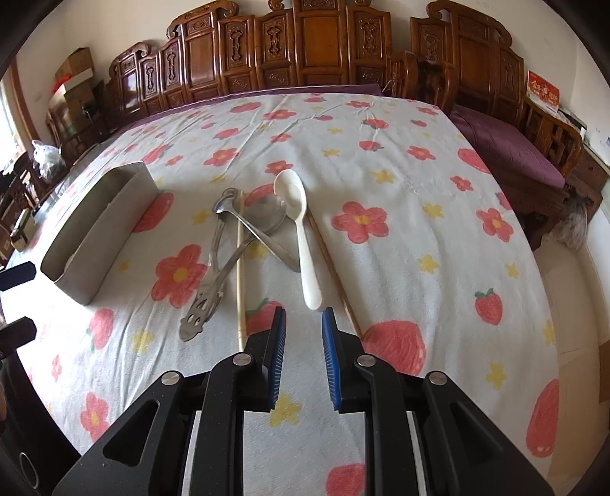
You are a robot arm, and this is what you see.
viewer distance to the surface at (188, 99)	109 centimetres
excess range of the surface at (152, 137) relative to the white ceramic spoon located at (299, 228)	26 centimetres
closer one (the surface at (378, 259), the surface at (242, 228))	the surface at (378, 259)
the surface at (148, 180) depth value	26 centimetres
foreground pick, the surface at (318, 292) vs the surface at (180, 219)	the surface at (318, 292)
